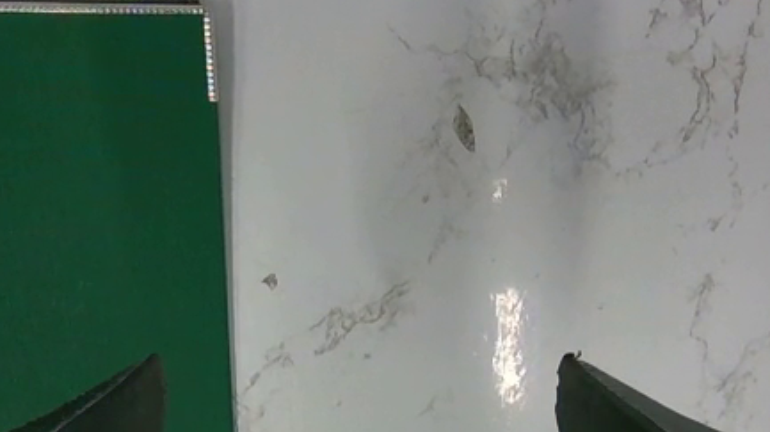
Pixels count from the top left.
Sideways move to line up with the green binder at (x=11, y=198), please. (in m) Round it.
0.11 m left
What's the distance to the green binder at (x=11, y=198) from the camera position? (in m) Round it.
0.21 m
